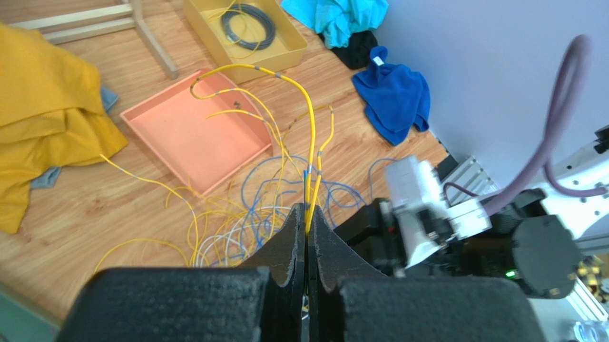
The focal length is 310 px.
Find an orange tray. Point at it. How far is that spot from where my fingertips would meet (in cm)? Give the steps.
Where the fingertips would meet: at (307, 213), depth ~ 14.9 cm
Orange tray: at (171, 136), depth ~ 52.6 cm
Forward = object depth - fingertip depth = 52.6 - 14.9 = 37.7 cm
Right of the fingertips ~ -23.3 cm
Down from the fingertips ~ -8.4 cm
Straight-line distance = sqrt(forward**2 + right**2 + down**2) = sqrt(37.7**2 + (-23.3)**2 + (-8.4)**2) = 45.1 cm
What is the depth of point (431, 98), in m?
0.791
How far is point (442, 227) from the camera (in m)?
0.201
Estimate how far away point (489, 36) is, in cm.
63.4
